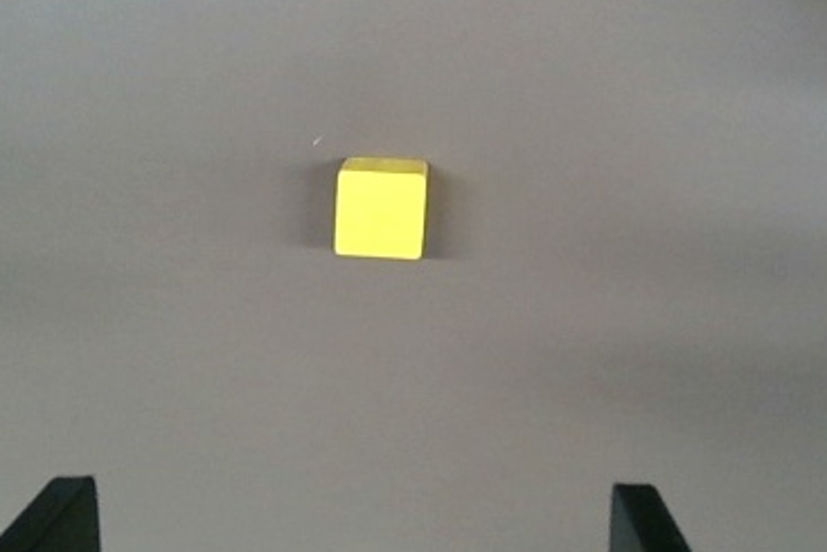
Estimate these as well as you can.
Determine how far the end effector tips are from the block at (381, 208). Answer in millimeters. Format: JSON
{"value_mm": 328}
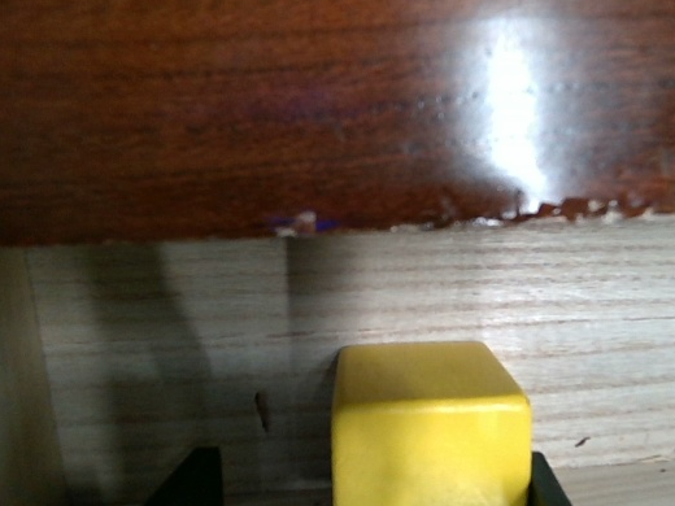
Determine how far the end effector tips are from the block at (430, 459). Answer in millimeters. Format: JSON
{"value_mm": 45}
